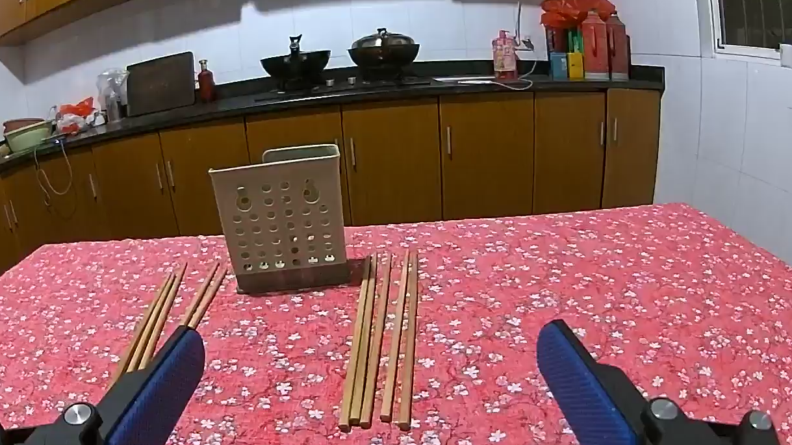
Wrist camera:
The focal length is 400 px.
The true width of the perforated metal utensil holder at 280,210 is 128 mm.
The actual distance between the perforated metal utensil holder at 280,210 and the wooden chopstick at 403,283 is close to 149 mm.
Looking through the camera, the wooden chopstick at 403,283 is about 418 mm away.
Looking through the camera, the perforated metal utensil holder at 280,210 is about 401 mm away.
